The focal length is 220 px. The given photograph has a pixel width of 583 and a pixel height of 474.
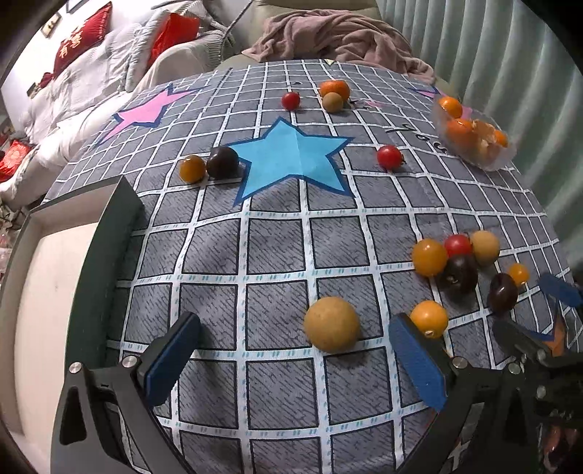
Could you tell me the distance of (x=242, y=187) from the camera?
0.533 feet

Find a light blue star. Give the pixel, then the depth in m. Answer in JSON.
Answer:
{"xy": [292, 157], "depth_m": 0.181}

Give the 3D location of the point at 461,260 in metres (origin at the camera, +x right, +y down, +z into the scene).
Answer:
(0.101, 0.007, 0.108)

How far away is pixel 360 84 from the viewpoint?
0.990 ft

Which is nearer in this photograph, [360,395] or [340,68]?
[360,395]

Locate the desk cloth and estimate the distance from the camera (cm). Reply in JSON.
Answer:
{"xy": [277, 255], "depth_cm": 13.3}

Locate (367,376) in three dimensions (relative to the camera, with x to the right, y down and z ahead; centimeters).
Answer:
(3.8, 6.4, 9.7)

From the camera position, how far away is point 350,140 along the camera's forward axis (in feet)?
0.648

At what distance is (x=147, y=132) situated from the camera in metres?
0.228

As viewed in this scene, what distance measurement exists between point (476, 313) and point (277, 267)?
0.448ft

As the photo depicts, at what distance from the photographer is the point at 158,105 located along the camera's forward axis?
0.287 metres

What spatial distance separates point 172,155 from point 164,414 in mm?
221

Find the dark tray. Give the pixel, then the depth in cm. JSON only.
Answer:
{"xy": [120, 226], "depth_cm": 12.7}

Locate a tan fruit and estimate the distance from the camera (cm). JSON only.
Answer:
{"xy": [332, 323], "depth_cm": 9.3}

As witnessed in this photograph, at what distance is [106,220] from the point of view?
110 millimetres

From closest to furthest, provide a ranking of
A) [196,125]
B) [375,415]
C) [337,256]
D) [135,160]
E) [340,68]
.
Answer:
[375,415] → [337,256] → [135,160] → [196,125] → [340,68]

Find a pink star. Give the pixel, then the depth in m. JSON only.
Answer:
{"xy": [146, 111], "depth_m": 0.279}

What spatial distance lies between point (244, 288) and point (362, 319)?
0.067 m

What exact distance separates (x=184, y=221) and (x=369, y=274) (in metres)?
0.129

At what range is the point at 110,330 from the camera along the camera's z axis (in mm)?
102

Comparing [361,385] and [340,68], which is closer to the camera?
[361,385]

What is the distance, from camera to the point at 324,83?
22.6cm
